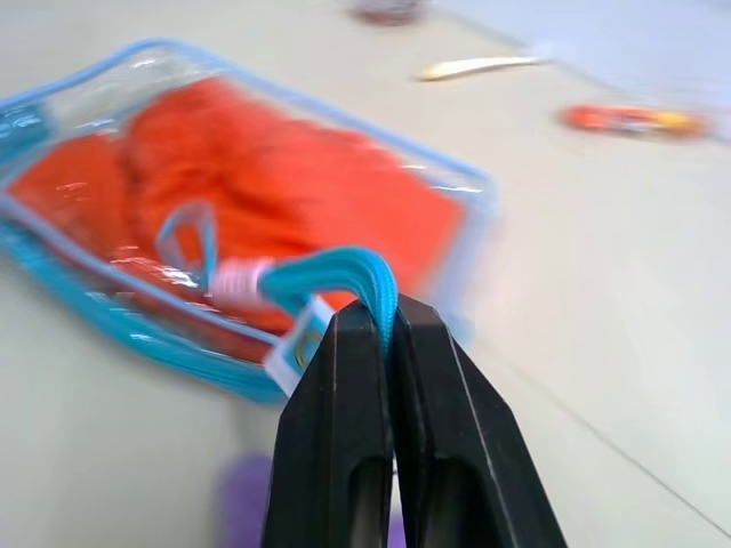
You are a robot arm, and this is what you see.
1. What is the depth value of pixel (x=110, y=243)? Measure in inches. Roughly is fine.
Around 8 inches.
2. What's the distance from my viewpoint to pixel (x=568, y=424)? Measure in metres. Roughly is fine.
Around 0.21 metres.
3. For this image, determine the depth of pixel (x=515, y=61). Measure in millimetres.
Around 504 millimetres.
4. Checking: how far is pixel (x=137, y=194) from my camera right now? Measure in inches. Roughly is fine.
Around 9 inches.
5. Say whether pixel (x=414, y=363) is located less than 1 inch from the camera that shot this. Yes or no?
No.
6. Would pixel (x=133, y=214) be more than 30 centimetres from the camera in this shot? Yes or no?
No.
